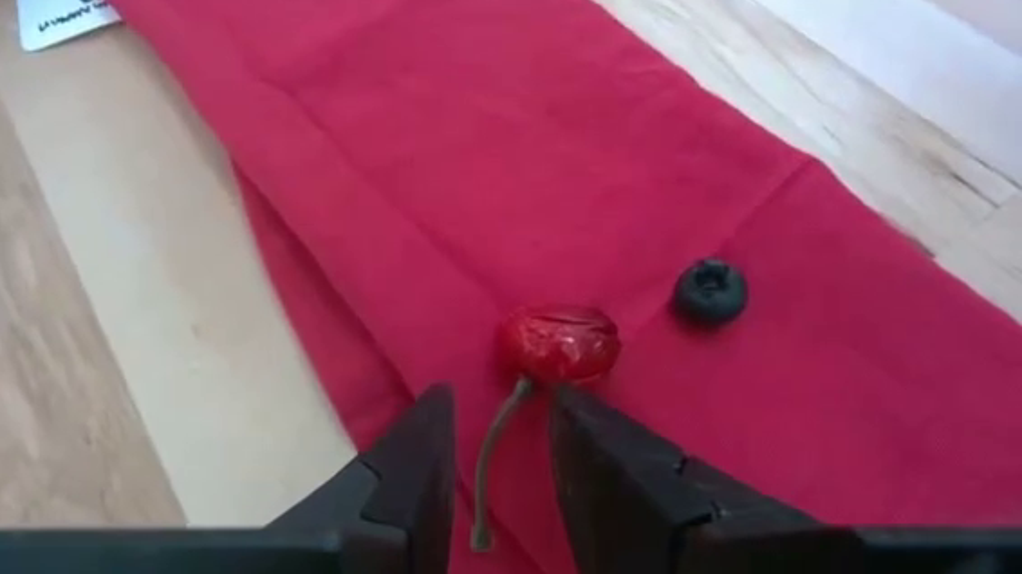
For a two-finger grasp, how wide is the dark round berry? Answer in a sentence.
The real-world width of the dark round berry is close to 15 mm.

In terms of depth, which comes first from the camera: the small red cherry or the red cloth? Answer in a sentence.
Looking at the small red cherry and the red cloth, what sits nearer the lens is the small red cherry.

